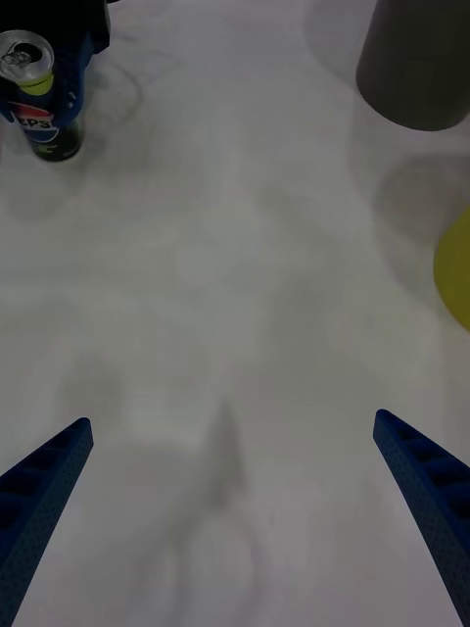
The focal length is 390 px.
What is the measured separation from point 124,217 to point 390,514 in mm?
359

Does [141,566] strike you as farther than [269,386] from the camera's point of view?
No

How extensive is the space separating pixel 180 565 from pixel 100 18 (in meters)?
0.513

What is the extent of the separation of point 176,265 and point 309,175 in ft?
0.628

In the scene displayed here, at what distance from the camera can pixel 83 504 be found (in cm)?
28.4

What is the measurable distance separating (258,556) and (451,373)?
241 mm

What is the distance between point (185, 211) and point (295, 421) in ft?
0.760

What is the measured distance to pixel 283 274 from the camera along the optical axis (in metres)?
0.379

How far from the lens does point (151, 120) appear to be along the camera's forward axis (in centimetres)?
44.0

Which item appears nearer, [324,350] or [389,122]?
[324,350]

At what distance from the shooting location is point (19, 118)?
13.93 inches

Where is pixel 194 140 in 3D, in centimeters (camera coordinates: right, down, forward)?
(-4.1, -19.9, 43.4)

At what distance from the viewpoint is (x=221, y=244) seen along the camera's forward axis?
1.256ft

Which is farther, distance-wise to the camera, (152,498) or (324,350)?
(324,350)

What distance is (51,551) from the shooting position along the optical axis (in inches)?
10.58

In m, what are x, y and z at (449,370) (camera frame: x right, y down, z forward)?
(0.209, 0.052, 0.365)

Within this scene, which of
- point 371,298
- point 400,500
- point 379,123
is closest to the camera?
point 400,500

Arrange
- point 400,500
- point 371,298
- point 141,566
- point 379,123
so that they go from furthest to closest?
1. point 379,123
2. point 371,298
3. point 400,500
4. point 141,566

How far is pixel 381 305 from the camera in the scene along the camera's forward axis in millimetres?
380

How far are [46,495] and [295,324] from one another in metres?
0.282

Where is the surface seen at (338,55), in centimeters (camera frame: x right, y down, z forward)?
(14.9, -36.2, 52.7)

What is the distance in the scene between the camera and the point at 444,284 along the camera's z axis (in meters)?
0.388

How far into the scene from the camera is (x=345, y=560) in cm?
29.2
